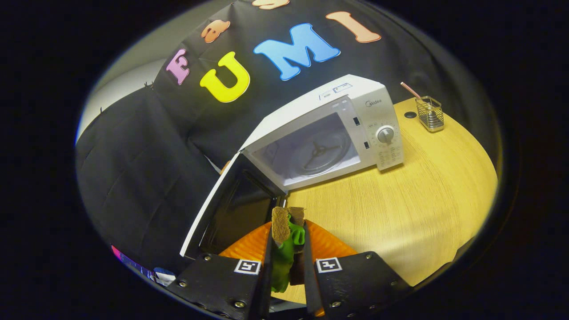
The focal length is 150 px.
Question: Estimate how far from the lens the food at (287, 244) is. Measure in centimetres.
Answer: about 10.1 centimetres

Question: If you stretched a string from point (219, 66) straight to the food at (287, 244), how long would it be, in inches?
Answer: about 36.2 inches

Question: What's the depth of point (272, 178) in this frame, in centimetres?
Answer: about 44.5 centimetres

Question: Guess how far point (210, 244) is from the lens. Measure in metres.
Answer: about 0.185 metres

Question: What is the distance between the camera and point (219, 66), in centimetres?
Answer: about 55.3 centimetres

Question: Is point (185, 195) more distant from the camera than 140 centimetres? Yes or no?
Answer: no

